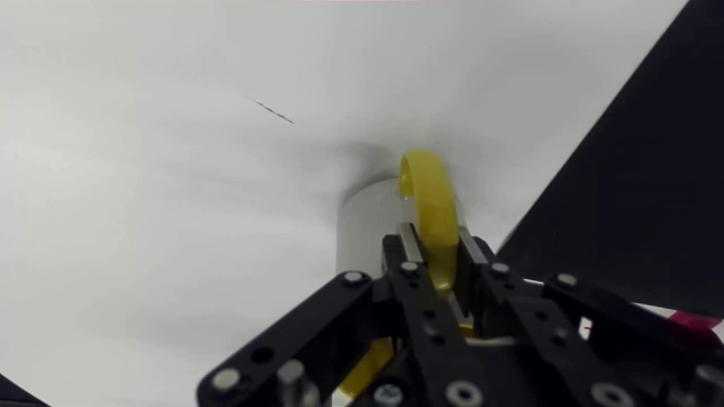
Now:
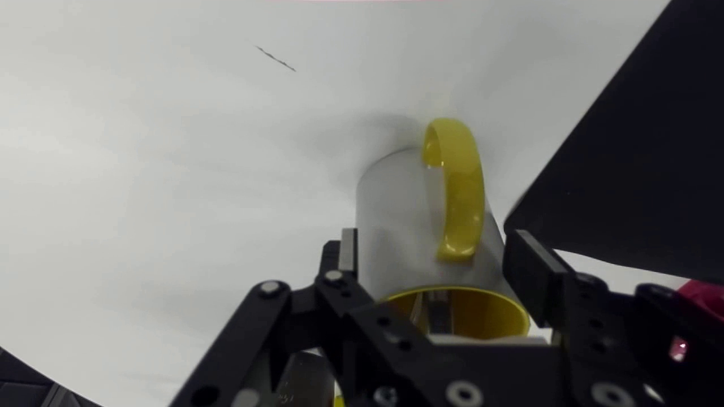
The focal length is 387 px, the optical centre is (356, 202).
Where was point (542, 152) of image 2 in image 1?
[527, 195]
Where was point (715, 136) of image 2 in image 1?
[690, 181]
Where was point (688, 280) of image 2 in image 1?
[674, 311]
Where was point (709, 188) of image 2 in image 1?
[687, 227]
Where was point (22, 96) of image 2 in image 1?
[35, 145]
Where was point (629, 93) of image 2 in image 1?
[607, 143]
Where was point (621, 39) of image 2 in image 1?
[596, 96]
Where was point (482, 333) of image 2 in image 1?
hidden
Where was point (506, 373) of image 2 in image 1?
on the gripper
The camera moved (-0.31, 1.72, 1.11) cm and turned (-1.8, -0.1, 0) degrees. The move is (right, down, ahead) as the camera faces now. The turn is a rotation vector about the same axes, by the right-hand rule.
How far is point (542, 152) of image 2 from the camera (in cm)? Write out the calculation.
Same point in image 1: (527, 195)
Lens distortion: small
Corrected for the turn = (527, 195) rotated by (1.8, 0.1, 0) degrees = (528, 183)
Disparity in y = 183 − 152 = 31 px
Pixels from centre = 183 − 202 = -19 px
Depth = (focal length × move down − pixels from centre × move ahead) ÷ disparity = (387 × 1.72 − (-19) × 1.11) ÷ 31 = (665.64 − (-21.09)) ÷ 31 = 686.73 ÷ 31 = 22.2 cm
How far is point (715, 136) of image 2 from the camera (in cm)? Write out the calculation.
Same point in image 1: (690, 181)
Lens distortion: small
Corrected for the turn = (690, 181) rotated by (1.8, 0.1, 0) degrees = (692, 169)
Disparity in y = 169 − 136 = 33 px
Pixels from centre = 169 − 202 = -33 px
Depth = (focal length × move down − pixels from centre × move ahead) ÷ disparity = (387 × 1.72 − (-33) × 1.11) ÷ 33 = (665.64 − (-36.63)) ÷ 33 = 702.27 ÷ 33 = 21.3 cm
